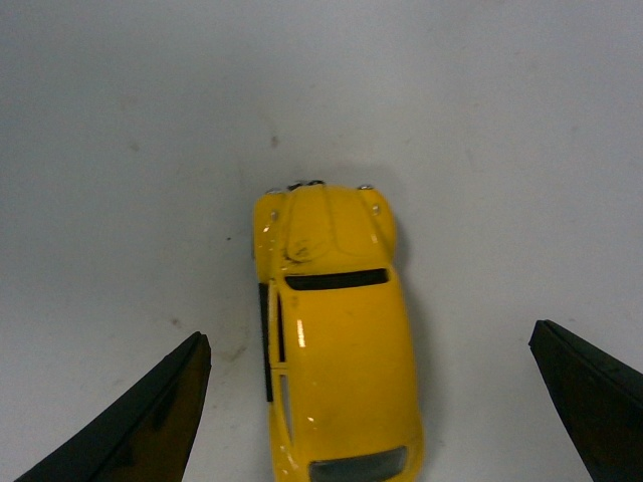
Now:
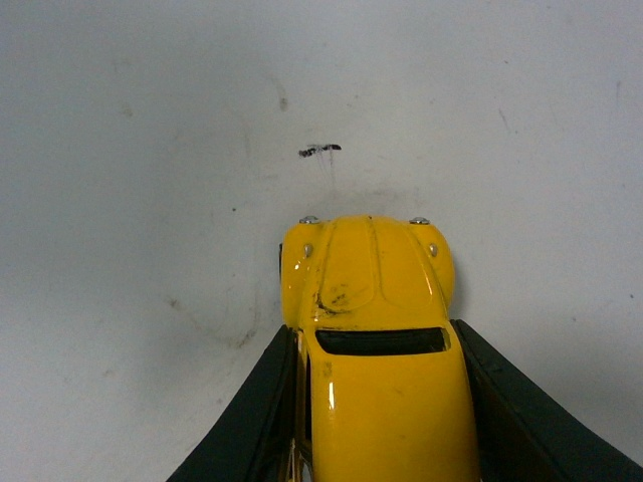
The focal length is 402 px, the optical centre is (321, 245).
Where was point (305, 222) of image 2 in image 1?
moved
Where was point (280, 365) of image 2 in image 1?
on the gripper
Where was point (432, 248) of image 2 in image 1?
moved
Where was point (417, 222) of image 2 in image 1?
moved
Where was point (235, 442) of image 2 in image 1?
on the gripper
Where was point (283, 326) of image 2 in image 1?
on the gripper
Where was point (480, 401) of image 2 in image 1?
on the gripper
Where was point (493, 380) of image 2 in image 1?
on the gripper
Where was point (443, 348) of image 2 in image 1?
on the gripper
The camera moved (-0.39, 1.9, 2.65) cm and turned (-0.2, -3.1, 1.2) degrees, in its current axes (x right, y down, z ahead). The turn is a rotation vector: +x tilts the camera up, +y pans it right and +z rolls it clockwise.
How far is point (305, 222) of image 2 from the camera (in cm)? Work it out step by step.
Match in image 1: it moved, so can't triangulate
Depth: about 11.3 cm
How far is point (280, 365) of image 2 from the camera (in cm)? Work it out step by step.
Match in image 1: it moves with the camera, so can't triangulate
Depth: about 8.0 cm
